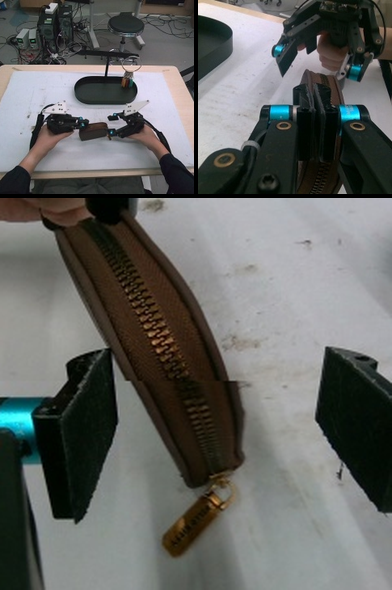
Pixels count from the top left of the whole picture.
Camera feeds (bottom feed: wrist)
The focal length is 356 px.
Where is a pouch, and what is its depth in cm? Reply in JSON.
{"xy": [160, 352], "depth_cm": 12.3}
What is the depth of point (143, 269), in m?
0.126
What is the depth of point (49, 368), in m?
0.210
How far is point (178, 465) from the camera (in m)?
0.141
